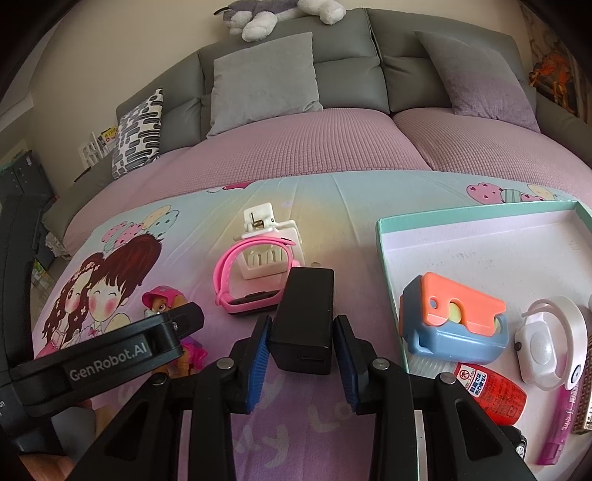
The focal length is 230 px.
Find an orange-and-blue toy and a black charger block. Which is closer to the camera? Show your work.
Orange-and-blue toy: pixel (447, 319), depth: about 7.9 cm
Black charger block: pixel (300, 339), depth: about 10.0 cm
Depths: 7.9 < 10.0
Closer to the camera: orange-and-blue toy
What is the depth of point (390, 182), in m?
0.231
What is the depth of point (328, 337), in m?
0.100
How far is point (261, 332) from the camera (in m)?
0.100
